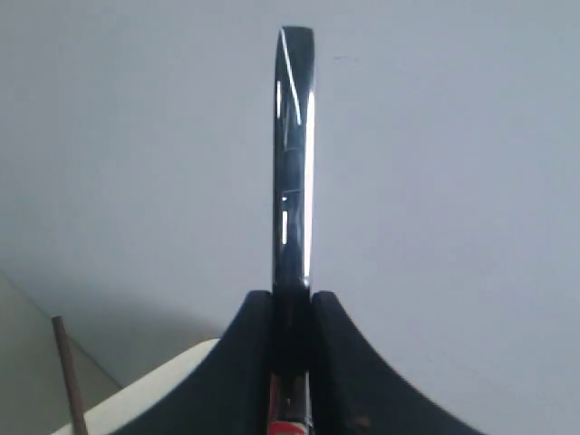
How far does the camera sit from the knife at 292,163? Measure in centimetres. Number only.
10.0

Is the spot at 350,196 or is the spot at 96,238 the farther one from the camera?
spot at 96,238

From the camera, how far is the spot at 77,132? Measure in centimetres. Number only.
39.0

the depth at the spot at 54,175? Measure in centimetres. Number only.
41.6

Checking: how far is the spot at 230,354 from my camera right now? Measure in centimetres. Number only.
8.4

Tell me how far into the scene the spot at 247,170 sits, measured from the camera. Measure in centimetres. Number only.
31.0

